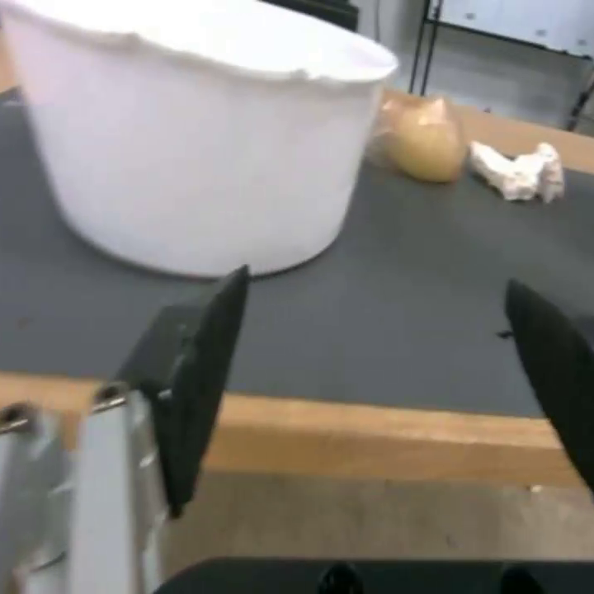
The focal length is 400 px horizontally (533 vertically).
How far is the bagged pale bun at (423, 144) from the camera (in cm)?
40.5
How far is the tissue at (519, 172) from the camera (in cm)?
42.3
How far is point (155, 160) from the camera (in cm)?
18.3
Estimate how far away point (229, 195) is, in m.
0.20
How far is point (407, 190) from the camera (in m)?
0.38
